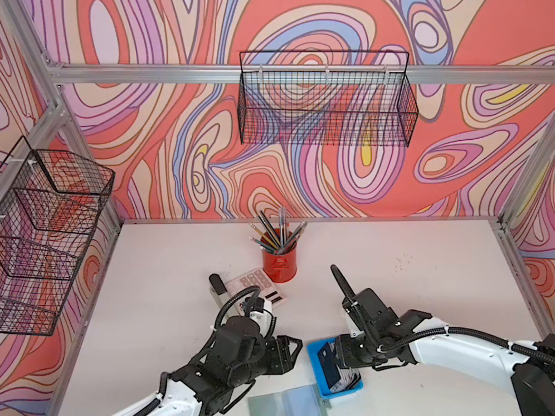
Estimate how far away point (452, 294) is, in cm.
106.5
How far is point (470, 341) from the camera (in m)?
0.565
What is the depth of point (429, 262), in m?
1.153
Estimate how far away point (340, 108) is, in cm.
107.2
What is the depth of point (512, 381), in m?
0.474
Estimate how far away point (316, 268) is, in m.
1.132
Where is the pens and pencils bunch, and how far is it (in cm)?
(278, 241), 106.4 cm
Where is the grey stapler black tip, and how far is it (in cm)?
(214, 279), 103.7 cm
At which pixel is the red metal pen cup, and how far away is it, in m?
(278, 268), 1.044 m
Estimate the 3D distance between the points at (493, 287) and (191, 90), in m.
0.930
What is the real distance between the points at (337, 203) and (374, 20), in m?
0.504
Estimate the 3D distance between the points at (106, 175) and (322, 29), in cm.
55.9
